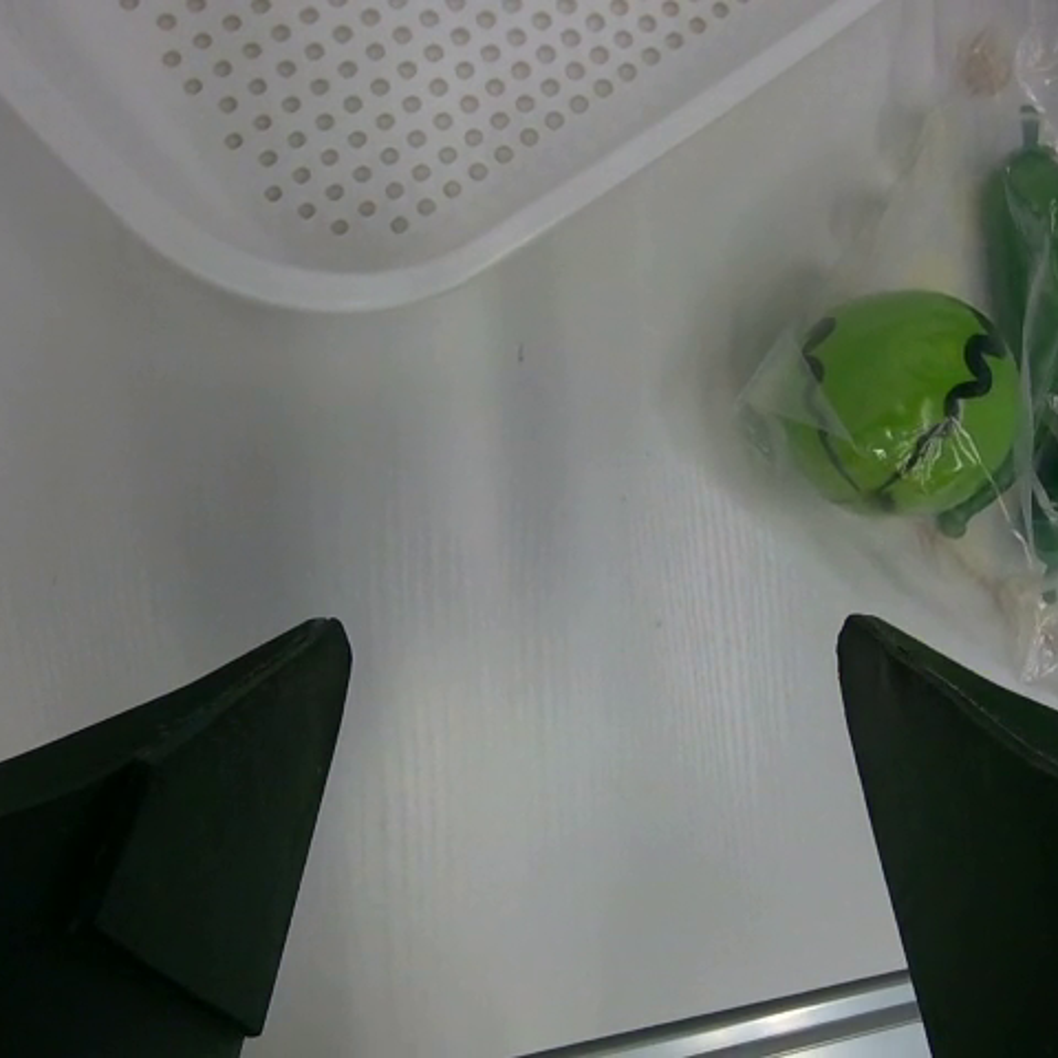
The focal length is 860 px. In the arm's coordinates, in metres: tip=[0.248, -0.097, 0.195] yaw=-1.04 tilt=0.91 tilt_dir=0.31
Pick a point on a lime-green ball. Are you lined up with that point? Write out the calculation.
Lime-green ball: at (909, 430)
Going straight down, the gripper lands at: (467, 587)
Error right in the picture ≈ 0.135 m
Error up in the picture ≈ 0.053 m
Picture right, in the arm's axes = (cos(yaw), sin(yaw)) = (cos(-1.04), sin(-1.04)) = (0.506, -0.862)
Picture up, in the arm's axes = (-sin(yaw), cos(yaw)) = (0.862, 0.506)
Move = error right × picture right + error up × picture up = 0.135 × (0.506, -0.862) + 0.053 × (0.862, 0.506) = (0.114, -0.090) m
New position = tip + move = (0.248, -0.097) + (0.114, -0.090) = (0.362, -0.187) m
Length of the move = √(0.114² + (-0.090)²) = 0.145 m
Lined up (within 0.02 m)? 0.145 ≥ 0.02, so no
